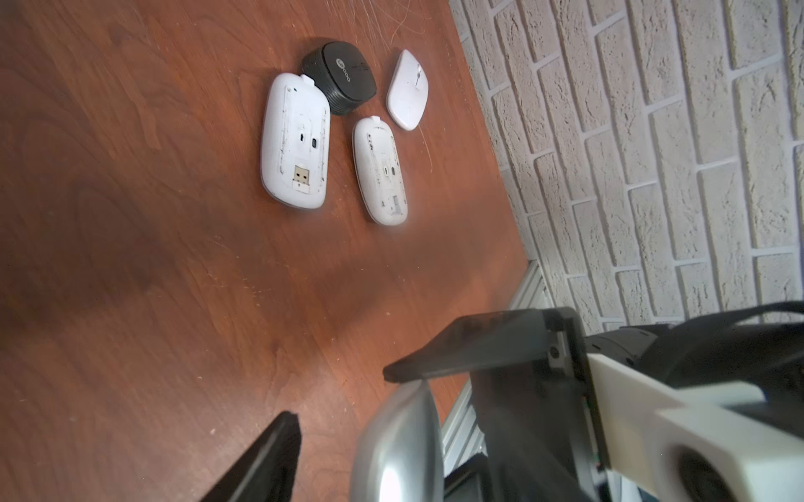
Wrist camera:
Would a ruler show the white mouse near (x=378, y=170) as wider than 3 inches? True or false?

False

